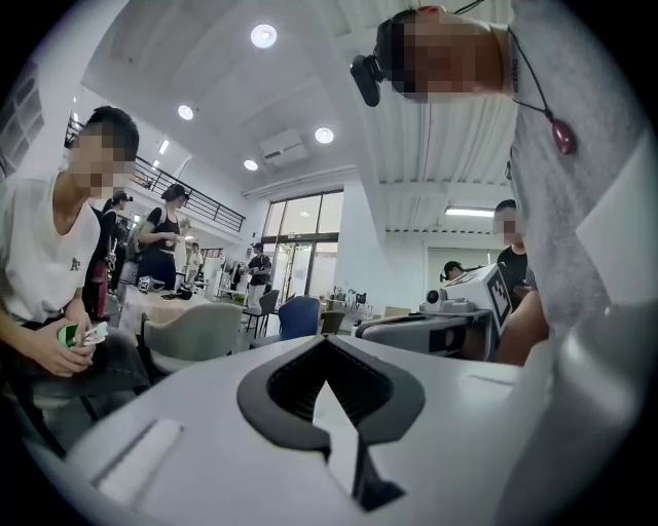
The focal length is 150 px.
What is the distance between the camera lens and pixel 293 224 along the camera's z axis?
5.66 meters

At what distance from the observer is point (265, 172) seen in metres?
5.34

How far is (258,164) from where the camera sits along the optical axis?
16.426ft

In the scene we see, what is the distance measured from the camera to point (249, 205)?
6458 mm

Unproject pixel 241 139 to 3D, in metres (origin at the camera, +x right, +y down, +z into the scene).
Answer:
(-2.838, -4.041, 3.961)

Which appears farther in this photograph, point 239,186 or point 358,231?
point 239,186

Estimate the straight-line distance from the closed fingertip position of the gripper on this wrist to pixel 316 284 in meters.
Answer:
4.75

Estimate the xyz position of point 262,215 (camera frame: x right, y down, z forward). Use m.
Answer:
(-2.694, -1.926, 6.099)

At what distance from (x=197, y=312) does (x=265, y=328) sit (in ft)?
7.78

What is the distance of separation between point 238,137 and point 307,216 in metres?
3.68

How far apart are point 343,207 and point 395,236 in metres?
1.81

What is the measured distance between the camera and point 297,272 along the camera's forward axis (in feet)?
16.94

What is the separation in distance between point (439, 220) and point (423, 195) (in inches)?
31.17

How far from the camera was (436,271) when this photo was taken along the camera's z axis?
3.50m

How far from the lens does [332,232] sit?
4.96 meters

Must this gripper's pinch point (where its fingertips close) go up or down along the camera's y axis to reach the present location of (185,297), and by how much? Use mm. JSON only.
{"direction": "down", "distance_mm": 220}

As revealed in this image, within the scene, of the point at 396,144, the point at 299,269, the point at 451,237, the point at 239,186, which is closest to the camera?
the point at 396,144

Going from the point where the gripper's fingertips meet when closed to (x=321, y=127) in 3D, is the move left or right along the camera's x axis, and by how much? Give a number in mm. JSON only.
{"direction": "left", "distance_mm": 166}

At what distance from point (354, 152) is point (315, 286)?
3896 millimetres

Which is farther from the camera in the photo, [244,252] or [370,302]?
[244,252]

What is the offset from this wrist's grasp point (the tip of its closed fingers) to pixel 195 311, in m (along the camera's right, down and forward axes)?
(-0.488, 0.133, 0.345)

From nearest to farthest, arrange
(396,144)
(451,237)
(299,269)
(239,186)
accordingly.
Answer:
1. (396,144)
2. (451,237)
3. (299,269)
4. (239,186)

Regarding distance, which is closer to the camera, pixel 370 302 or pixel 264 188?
pixel 370 302

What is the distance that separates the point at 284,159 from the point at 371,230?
392.9cm

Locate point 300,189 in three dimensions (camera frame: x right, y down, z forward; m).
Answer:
(-0.976, -2.662, 5.423)

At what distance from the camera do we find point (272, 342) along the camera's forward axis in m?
1.13

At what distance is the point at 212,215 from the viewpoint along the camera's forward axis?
498.8cm
